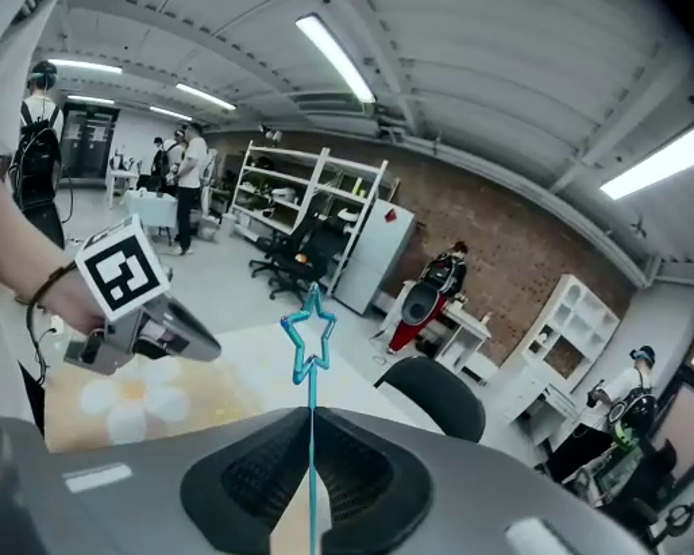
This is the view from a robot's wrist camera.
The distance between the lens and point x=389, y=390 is 1.79 m.
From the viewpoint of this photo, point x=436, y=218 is 2.89 m away.
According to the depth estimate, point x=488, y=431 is 1.66 m from the camera.
